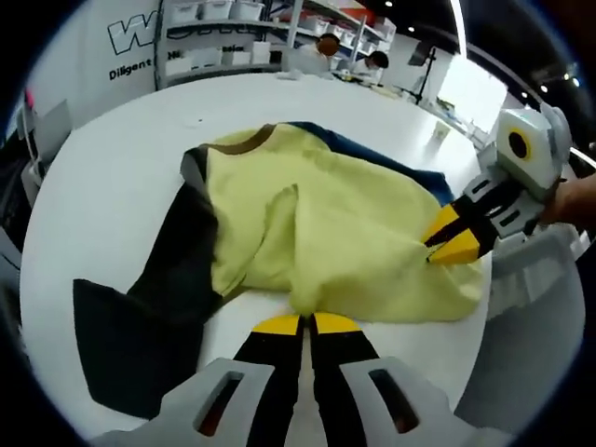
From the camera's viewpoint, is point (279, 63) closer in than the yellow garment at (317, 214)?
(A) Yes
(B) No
B
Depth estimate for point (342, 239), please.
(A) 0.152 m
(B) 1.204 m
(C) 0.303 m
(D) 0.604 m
A
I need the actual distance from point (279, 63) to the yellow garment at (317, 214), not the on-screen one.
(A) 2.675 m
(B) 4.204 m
A
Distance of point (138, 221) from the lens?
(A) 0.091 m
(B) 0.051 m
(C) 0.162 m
C
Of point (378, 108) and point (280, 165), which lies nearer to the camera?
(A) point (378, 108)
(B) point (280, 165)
B
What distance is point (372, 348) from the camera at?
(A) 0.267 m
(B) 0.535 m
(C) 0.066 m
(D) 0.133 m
C
